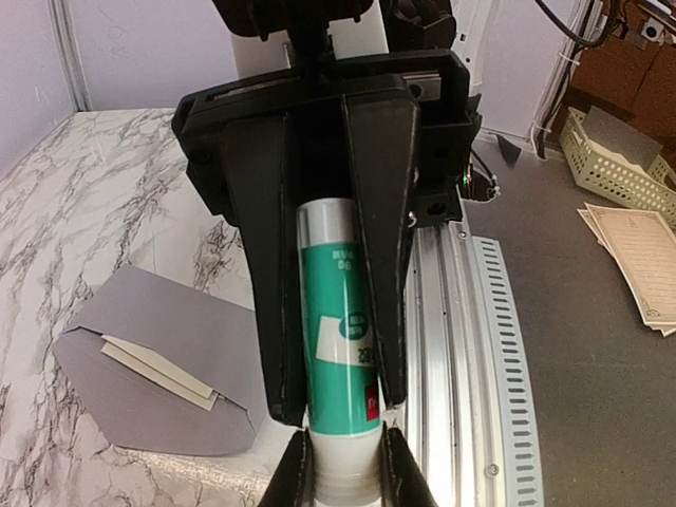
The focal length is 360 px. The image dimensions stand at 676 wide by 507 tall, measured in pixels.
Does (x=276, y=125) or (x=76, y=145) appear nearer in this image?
(x=276, y=125)

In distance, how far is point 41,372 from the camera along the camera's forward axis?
0.815 feet

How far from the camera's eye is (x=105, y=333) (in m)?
0.285

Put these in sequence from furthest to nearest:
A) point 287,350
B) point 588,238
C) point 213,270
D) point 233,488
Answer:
point 588,238 > point 213,270 > point 233,488 > point 287,350

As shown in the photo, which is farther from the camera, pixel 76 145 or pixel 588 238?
pixel 76 145

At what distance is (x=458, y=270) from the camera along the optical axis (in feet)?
1.260

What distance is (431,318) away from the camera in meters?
0.341

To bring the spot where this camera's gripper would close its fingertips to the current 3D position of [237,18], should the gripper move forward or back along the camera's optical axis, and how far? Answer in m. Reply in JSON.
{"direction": "back", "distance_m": 0.028}

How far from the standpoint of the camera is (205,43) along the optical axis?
0.558m

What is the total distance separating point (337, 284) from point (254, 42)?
0.082 m

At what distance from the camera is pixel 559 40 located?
1.587 ft

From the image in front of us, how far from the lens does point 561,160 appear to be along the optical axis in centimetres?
61.1

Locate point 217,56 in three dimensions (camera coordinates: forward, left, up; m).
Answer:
(0.577, 0.244, 0.391)

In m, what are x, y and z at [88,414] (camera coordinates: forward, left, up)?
(0.235, 0.223, -0.134)

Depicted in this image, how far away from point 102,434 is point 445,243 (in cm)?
40.8

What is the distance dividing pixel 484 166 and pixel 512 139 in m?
0.168

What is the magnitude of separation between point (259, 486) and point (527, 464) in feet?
0.736

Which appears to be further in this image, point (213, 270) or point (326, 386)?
point (213, 270)

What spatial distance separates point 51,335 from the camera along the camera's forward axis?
0.275m

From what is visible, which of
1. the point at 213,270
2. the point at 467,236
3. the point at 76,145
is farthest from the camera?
the point at 76,145

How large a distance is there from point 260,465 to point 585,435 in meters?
0.301

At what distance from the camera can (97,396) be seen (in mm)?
247

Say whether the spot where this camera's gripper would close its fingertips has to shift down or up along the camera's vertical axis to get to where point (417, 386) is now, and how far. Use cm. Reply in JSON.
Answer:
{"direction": "down", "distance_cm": 5.5}

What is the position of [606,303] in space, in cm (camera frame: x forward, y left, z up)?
(37.6, -34.1, -5.6)

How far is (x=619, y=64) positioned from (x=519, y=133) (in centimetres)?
147.1

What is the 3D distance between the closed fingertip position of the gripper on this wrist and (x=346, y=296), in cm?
4.6

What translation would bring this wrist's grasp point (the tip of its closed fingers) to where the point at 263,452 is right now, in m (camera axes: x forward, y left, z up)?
(0.150, 0.063, -0.094)
